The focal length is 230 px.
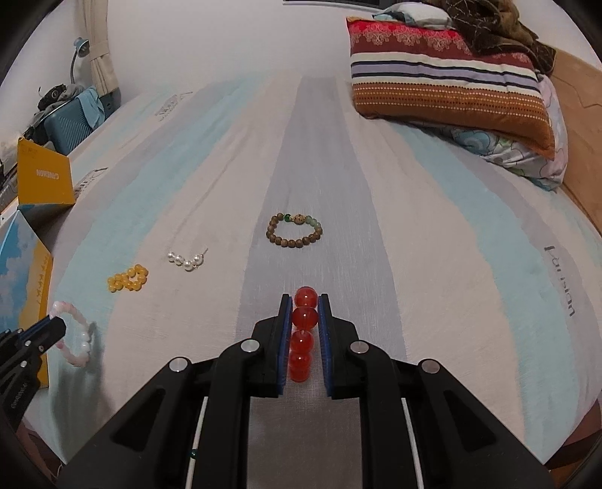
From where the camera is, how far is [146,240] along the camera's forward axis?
0.816 feet

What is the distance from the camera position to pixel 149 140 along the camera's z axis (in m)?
0.503

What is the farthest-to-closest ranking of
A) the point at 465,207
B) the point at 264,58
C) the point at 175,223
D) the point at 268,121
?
the point at 264,58
the point at 268,121
the point at 465,207
the point at 175,223

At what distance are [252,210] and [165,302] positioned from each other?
0.513 ft

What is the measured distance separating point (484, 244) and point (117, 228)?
54.0 centimetres

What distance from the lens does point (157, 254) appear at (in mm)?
234

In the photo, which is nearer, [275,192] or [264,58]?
[275,192]

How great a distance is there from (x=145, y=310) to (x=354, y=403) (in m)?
0.213

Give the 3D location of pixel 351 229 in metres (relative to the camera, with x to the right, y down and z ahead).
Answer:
(0.053, -0.019, 0.272)

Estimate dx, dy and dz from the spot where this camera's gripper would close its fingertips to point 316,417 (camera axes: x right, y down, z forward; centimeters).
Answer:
(0.6, 9.5, 1.2)

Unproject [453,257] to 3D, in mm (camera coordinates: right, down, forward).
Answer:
(180, 15, 245)

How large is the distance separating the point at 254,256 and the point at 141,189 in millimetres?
285

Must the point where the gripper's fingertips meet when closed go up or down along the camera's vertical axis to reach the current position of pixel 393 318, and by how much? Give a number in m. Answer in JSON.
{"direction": "down", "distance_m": 0.032}

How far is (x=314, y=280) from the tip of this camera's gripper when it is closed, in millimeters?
94

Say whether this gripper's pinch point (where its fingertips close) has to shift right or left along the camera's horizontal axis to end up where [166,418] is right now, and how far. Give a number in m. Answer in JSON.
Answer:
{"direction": "left", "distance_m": 0.037}

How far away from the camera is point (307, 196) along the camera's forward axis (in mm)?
313

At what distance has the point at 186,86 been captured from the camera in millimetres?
825

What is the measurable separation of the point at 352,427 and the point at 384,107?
28.41 inches

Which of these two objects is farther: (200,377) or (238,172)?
(238,172)

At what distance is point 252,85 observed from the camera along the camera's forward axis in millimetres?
768

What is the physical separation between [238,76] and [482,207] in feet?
3.610

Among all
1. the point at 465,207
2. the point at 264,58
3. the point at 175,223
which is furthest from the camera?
the point at 264,58

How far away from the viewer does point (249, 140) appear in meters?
0.456

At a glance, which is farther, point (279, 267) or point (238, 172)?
point (238, 172)

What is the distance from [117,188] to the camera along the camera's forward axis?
1.119ft

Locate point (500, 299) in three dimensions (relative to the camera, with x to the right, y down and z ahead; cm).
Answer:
(23.2, 6.6, 20.0)

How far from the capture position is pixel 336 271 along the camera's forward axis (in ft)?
0.758
